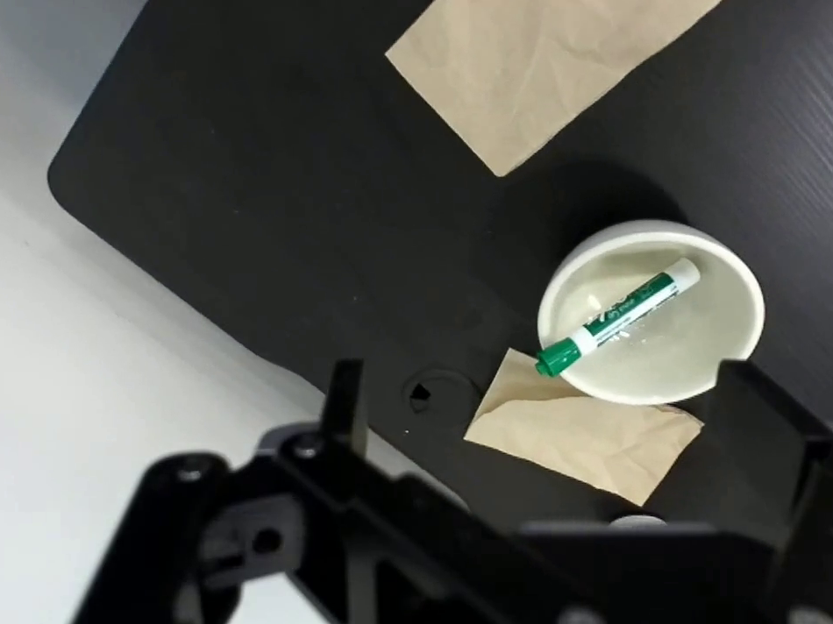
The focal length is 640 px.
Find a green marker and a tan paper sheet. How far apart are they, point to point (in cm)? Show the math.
Green marker: pixel (674, 280), depth ≈ 40.1 cm
Tan paper sheet: pixel (510, 57), depth ≈ 37.2 cm
Gap in the image plane ≈ 16.7 cm
Depth gap = 40.1 − 37.2 = 2.9 cm
Straight-line distance = √(gap in the image plane² + depth gap²) = √(16.7² + 2.9²) = 16.9 cm
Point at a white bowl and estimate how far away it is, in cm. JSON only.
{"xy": [651, 368], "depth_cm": 43.5}
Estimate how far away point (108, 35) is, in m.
0.491
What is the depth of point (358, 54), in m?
0.386
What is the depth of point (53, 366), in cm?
56.1
